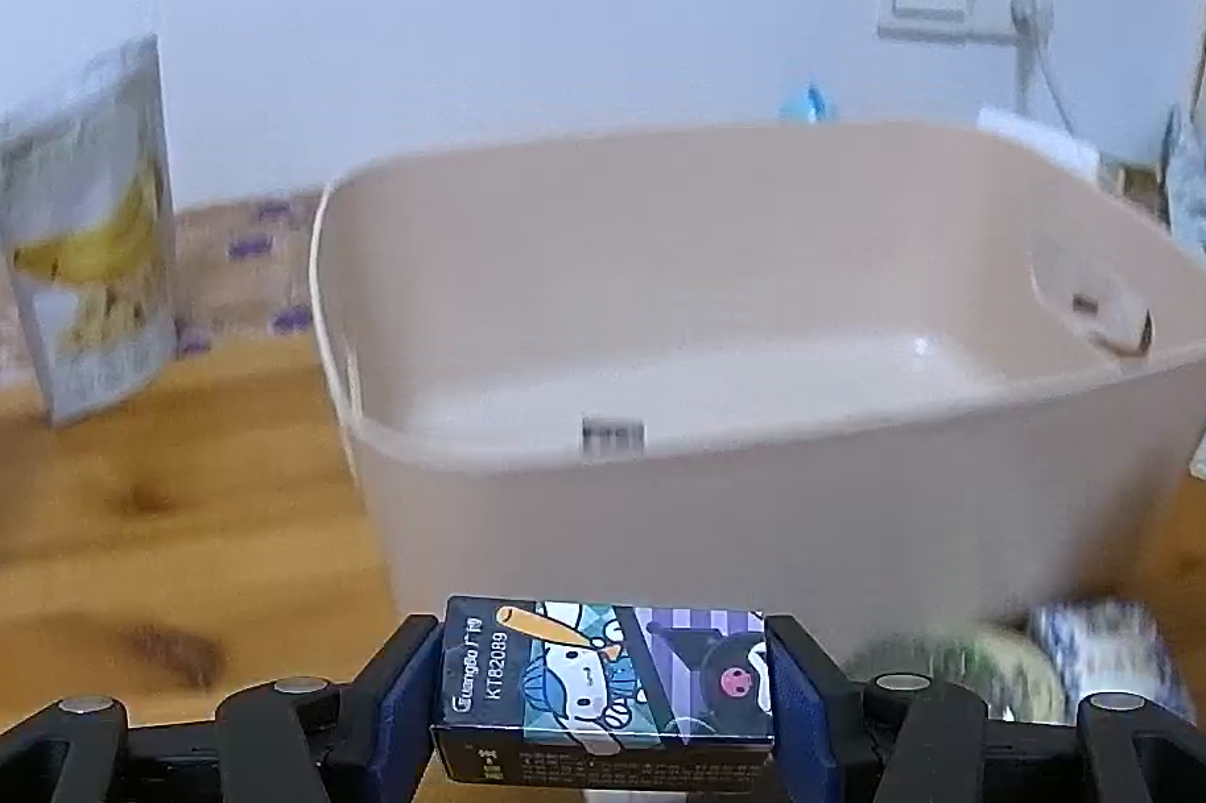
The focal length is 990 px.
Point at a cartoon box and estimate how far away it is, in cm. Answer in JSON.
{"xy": [557, 691], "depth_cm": 12.9}
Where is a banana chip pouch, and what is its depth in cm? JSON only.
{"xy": [81, 197], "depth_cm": 38.8}
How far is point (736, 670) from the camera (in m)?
0.133
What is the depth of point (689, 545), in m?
0.240
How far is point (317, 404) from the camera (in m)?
0.439
